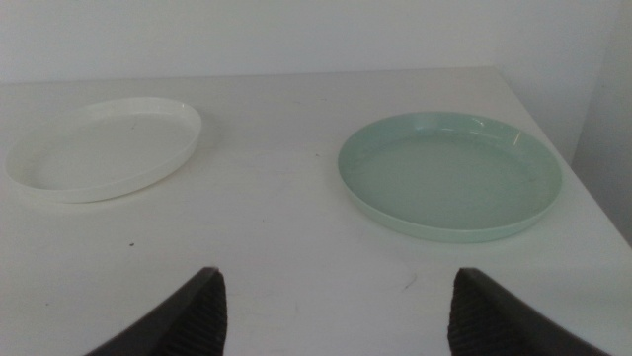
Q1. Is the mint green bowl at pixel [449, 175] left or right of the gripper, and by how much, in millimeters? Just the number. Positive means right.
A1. 112

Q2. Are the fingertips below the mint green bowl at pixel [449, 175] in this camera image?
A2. yes

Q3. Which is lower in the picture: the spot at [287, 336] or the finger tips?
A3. the spot at [287, 336]

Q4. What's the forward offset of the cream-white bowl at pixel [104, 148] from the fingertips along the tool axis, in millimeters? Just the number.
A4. 351

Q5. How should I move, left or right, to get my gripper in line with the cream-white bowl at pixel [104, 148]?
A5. left

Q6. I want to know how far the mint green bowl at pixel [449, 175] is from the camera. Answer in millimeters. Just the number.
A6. 403

